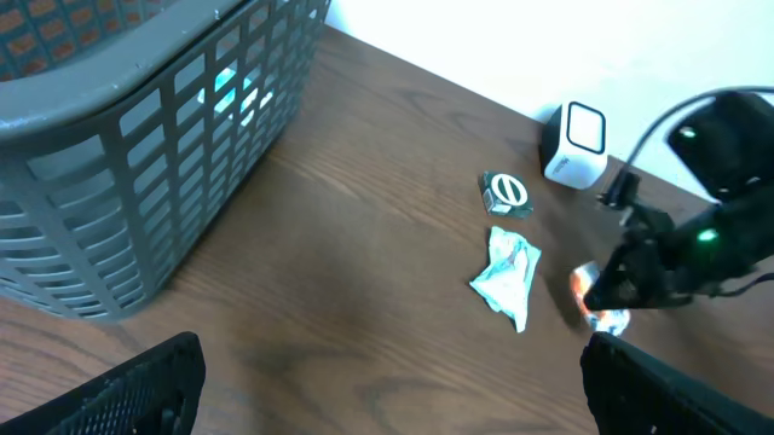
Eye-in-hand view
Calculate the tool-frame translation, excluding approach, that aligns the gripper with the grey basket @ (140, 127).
114 millimeters to the left, 31 millimeters up
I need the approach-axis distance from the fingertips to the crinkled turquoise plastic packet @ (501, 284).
Roughly 295 millimeters
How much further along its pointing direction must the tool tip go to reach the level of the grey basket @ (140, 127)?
Roughly 108 millimeters
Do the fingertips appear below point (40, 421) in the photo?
No
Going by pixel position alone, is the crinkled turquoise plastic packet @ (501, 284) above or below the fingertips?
Above
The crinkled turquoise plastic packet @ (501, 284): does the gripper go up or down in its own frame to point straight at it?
Down
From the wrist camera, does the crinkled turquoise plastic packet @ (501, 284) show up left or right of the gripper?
Right
